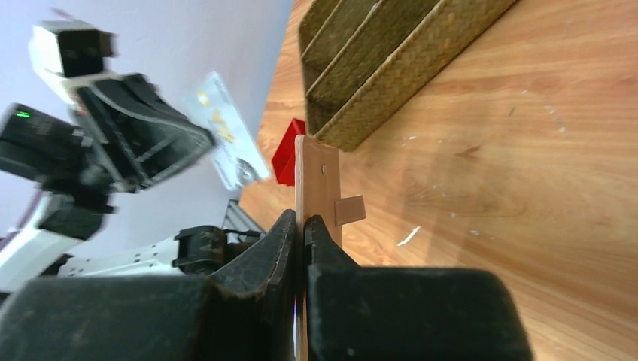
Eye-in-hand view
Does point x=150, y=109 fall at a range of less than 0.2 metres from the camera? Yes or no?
no

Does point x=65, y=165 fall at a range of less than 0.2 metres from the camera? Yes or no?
no

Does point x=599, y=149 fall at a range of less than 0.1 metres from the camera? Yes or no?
no

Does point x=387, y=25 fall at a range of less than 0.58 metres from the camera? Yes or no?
yes

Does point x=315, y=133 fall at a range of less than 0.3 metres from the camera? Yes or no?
no

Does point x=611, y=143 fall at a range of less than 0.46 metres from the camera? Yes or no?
yes

